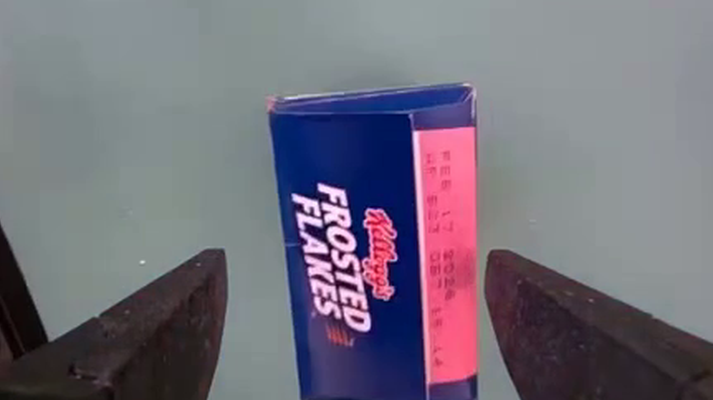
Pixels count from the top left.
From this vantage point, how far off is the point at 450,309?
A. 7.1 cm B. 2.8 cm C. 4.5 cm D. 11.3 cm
D. 11.3 cm
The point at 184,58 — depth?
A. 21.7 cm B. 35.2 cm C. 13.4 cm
A. 21.7 cm
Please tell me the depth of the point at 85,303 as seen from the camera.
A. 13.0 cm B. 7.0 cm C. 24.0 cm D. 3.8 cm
C. 24.0 cm
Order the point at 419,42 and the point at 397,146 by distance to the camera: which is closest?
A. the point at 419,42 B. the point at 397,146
B. the point at 397,146
